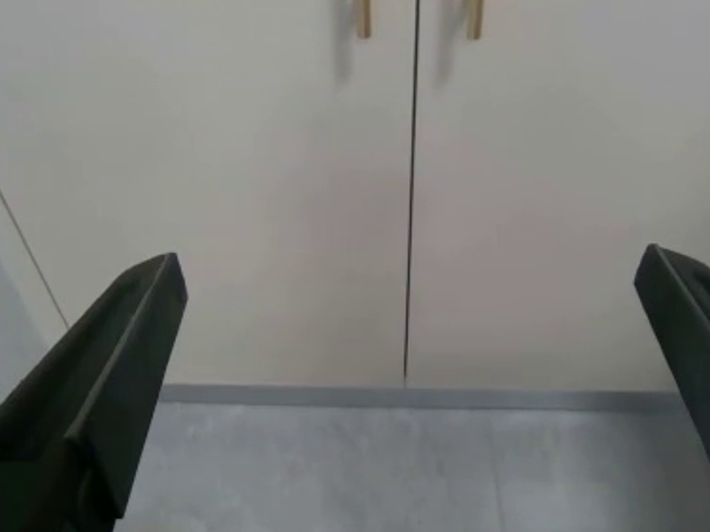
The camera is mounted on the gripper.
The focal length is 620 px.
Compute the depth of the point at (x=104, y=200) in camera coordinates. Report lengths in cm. 62.6 centimetres
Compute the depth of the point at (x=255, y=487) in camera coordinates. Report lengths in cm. 84.0 centimetres
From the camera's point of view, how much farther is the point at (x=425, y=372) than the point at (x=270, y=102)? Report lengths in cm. 23.6 centimetres
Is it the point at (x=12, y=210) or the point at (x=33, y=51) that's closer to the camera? The point at (x=33, y=51)
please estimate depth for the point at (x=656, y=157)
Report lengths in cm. 55.4 centimetres
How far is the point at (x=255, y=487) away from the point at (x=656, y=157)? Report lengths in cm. 64.5 centimetres
